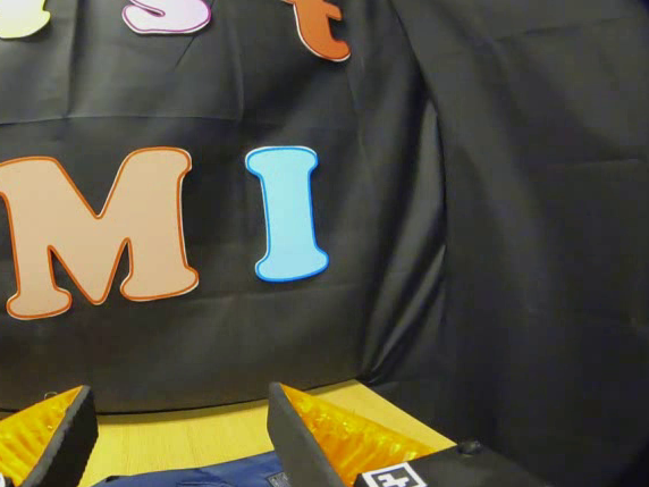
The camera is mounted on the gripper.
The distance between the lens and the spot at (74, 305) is 479 millimetres.
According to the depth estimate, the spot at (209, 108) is 595 millimetres from the camera.
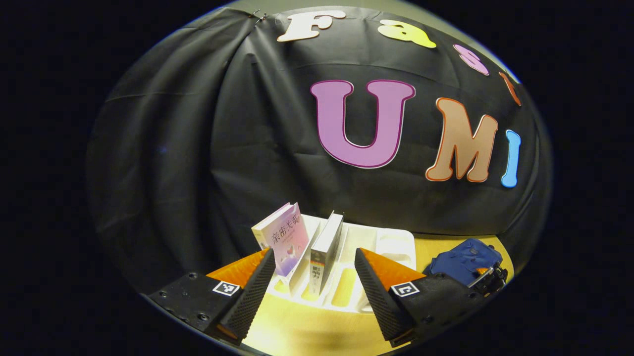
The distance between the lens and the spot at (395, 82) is 283 millimetres.
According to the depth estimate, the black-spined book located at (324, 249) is 243 millimetres from the camera.
